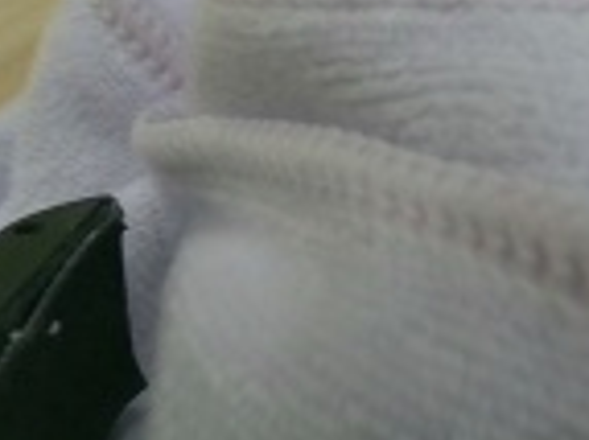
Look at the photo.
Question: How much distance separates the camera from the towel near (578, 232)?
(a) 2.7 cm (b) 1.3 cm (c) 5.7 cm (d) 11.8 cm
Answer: c

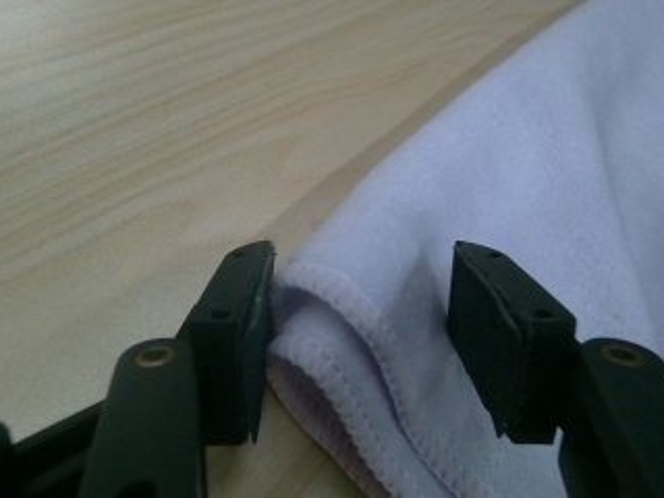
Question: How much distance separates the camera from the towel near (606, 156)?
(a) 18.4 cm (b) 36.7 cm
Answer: a

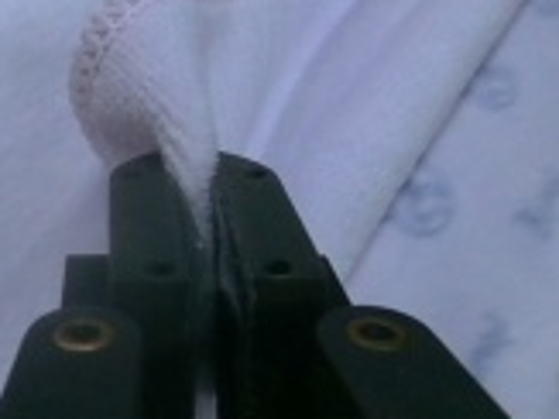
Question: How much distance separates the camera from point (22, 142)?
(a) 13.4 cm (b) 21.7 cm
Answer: a

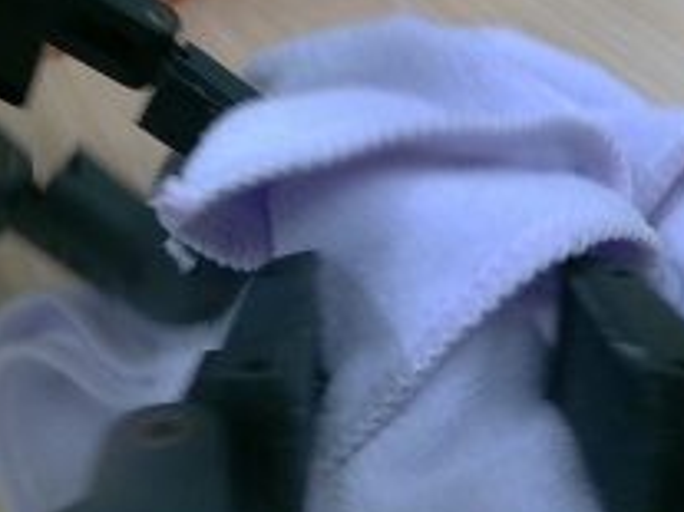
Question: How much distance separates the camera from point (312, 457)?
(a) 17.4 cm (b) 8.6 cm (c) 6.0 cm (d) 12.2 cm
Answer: b

